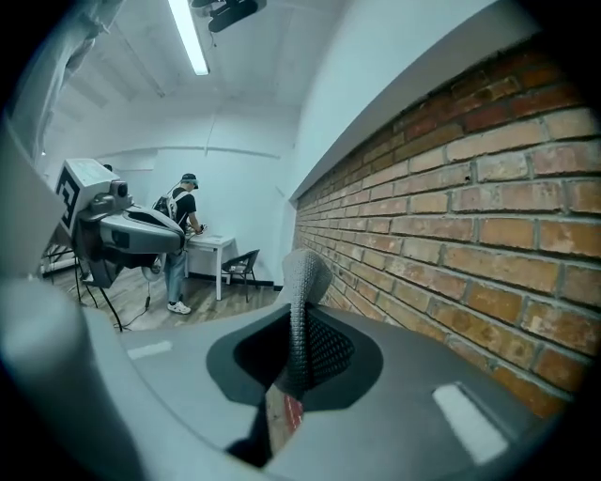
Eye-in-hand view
For this photo, is the spot at (x=202, y=306) or the spot at (x=394, y=131) closer to the camera? Answer: The spot at (x=394, y=131) is the nearer one.
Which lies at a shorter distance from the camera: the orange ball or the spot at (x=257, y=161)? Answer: The camera can't see the orange ball from here.
i need the depth for the dark chair
(in metres) Roughly is fine. Answer: Close to 1.8 metres.
Is a small white table visible? True or false? Answer: true
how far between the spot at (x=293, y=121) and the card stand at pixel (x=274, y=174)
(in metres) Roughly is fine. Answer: I can't answer that: there isn't a card stand in the photo.
